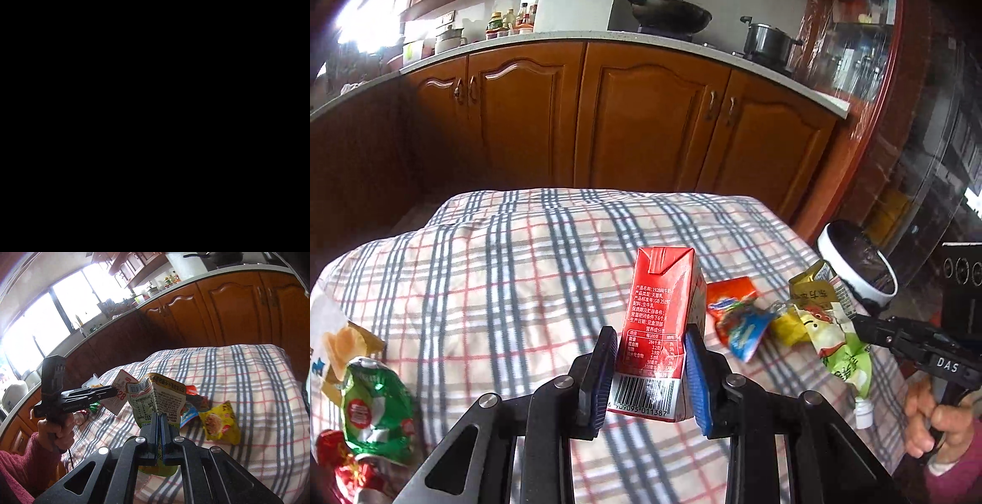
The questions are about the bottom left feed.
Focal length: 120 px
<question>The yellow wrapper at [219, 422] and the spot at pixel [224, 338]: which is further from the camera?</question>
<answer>Probably the spot at pixel [224, 338].</answer>
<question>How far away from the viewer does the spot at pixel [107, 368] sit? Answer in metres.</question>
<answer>Estimated at 1.206 metres.</answer>
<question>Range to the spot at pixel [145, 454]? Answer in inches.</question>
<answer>Close to 2.7 inches.</answer>
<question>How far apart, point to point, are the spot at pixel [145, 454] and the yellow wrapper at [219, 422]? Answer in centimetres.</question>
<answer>About 10.2 centimetres, straight-line.</answer>
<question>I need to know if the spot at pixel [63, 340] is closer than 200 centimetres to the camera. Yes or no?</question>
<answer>Yes.</answer>
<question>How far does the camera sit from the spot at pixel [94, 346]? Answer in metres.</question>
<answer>1.058 metres from the camera.</answer>
